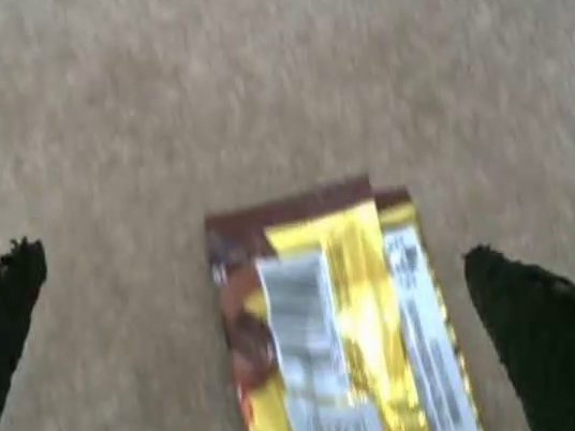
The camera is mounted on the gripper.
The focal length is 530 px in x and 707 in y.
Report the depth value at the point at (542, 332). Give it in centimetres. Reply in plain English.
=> In camera coordinates, the point at (542, 332) has a depth of 10.5 cm.
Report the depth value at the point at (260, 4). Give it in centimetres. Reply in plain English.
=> In camera coordinates, the point at (260, 4) has a depth of 23.7 cm.
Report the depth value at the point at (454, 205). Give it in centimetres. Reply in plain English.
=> In camera coordinates, the point at (454, 205) has a depth of 19.4 cm.
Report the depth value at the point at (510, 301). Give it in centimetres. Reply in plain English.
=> In camera coordinates, the point at (510, 301) has a depth of 11.4 cm.
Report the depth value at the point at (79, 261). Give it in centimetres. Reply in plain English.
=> In camera coordinates, the point at (79, 261) has a depth of 17.4 cm.
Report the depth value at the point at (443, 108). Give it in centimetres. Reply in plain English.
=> In camera coordinates, the point at (443, 108) has a depth of 21.5 cm.
